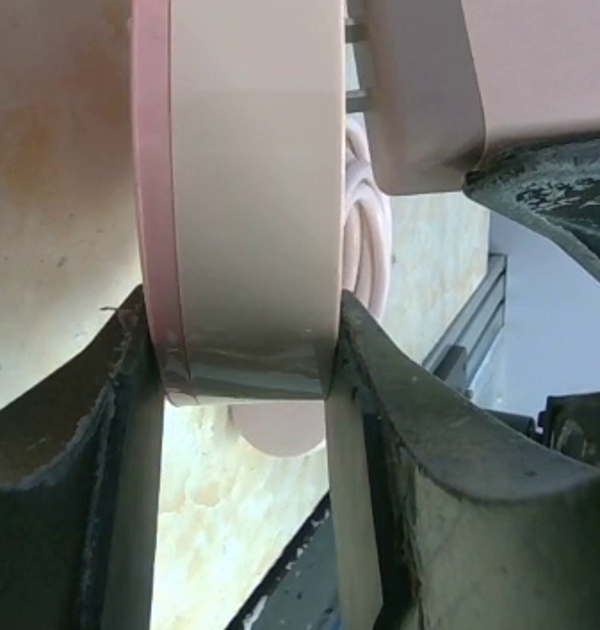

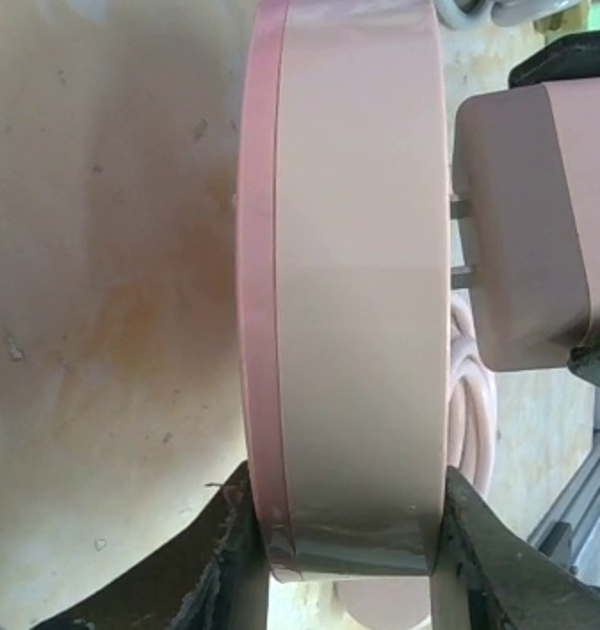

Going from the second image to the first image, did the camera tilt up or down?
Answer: down
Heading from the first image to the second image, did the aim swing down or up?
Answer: up
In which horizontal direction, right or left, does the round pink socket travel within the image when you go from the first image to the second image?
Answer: right
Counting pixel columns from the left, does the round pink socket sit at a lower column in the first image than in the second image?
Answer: yes
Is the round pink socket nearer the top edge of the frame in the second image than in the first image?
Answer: no
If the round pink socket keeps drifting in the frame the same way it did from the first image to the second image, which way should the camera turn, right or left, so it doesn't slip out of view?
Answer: right
